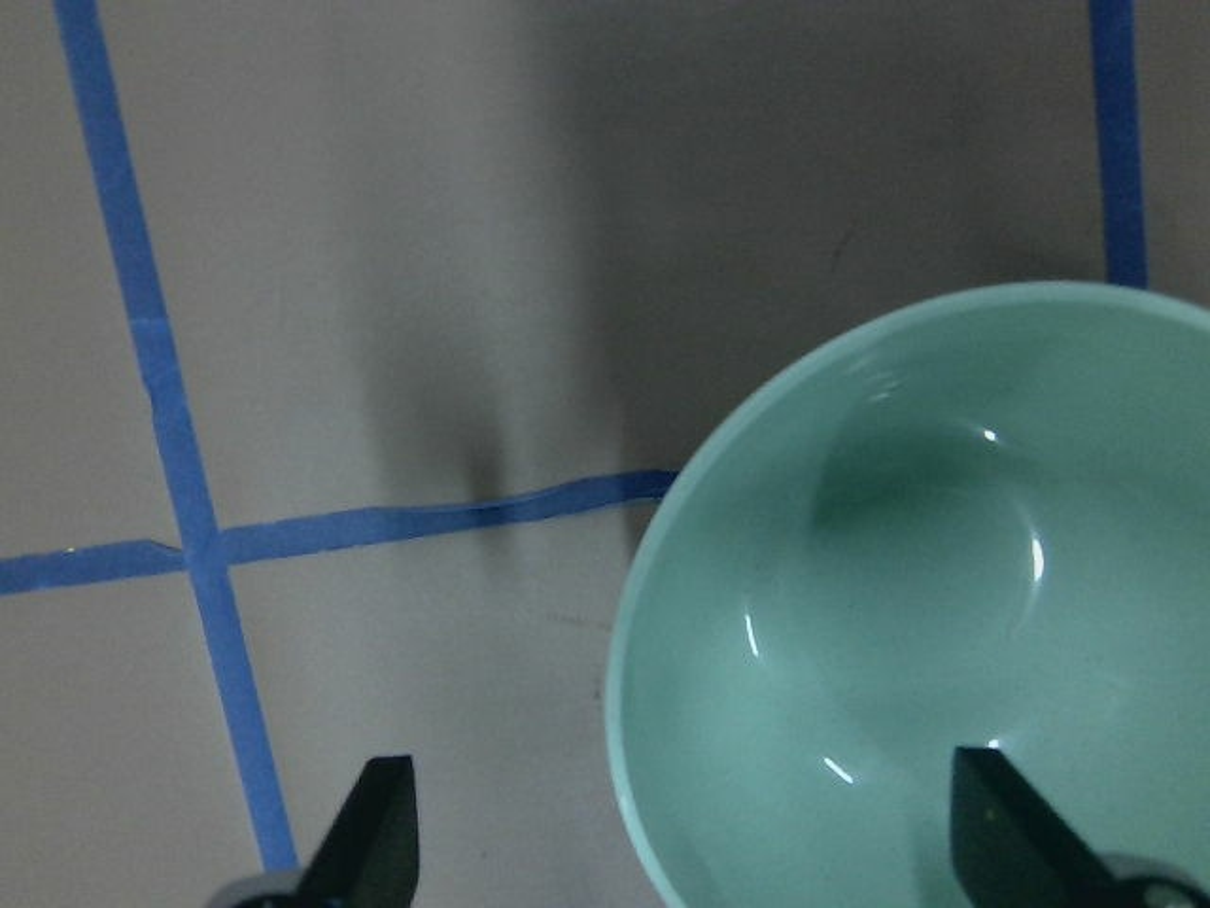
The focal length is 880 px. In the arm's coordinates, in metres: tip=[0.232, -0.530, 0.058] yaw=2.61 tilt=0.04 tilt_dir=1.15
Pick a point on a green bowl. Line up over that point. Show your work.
Green bowl: pixel (934, 547)
Spot straight below the gripper: (672, 732)
Offset right in the picture ~ 0.069 m
Offset up in the picture ~ 0.025 m
Picture right, in the arm's axes = (cos(yaw), sin(yaw)) = (cos(2.61), sin(2.61)) = (-0.862, 0.507)
Picture up, in the arm's axes = (-sin(yaw), cos(yaw)) = (-0.507, -0.862)
Move = offset right * picture right + offset up * picture up = 0.069 * (-0.862, 0.507) + 0.025 * (-0.507, -0.862) = (-0.072, 0.013) m
Target = tip + move = (0.232, -0.530) + (-0.072, 0.013) = (0.160, -0.517) m
Distance to move = sqrt((-0.072)**2 + 0.013**2) = 0.073 m
Lined up before the move (within 0.02 m)? 0.073 >= 0.02, so no
